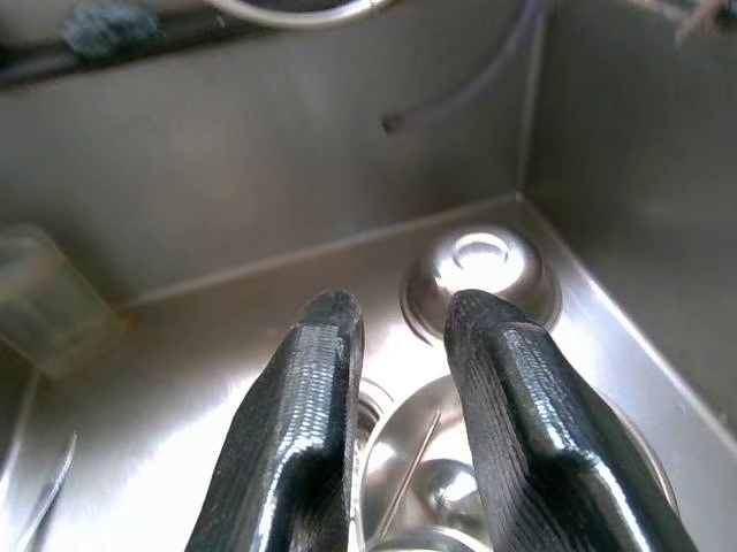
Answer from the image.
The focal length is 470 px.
is the point at (x=536, y=372) more distant from the lens than the point at (x=220, y=48)
Write 1 for yes and 0 for no. 0
The point at (x=449, y=269) — depth (mm)? Answer in a sentence. From where the picture was taken, the point at (x=449, y=269) is about 400mm away.
Depth to the point at (x=357, y=67), please. (Unit: mm) Answer in a sentence. The z-distance from the camera to the point at (x=357, y=67) is 371mm.
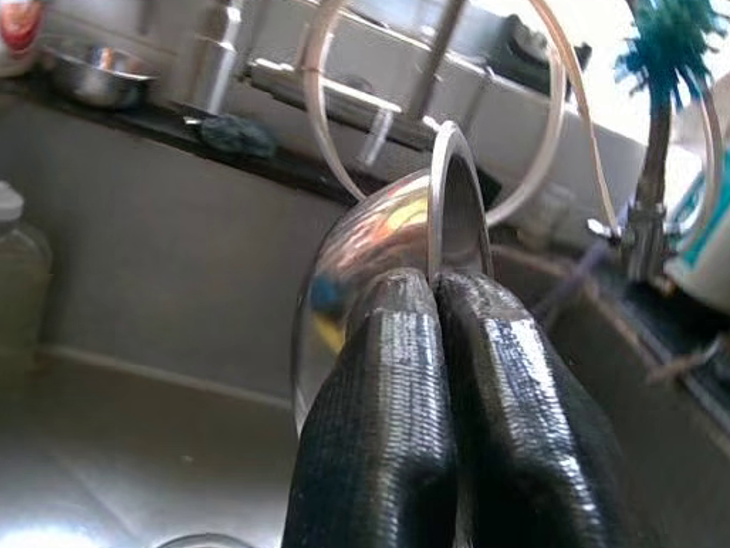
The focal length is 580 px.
is the point at (x=104, y=229) more distant from the lens than the point at (x=50, y=544)
Write 1 for yes and 0 for no. 1
The point at (x=465, y=280) — depth (mm)? Answer in a sentence. From where the picture was taken, the point at (x=465, y=280) is about 91mm away.
Depth to the point at (x=362, y=328), please. (Unit: mm) Answer in a sentence. The z-distance from the camera to the point at (x=362, y=328) is 71mm.
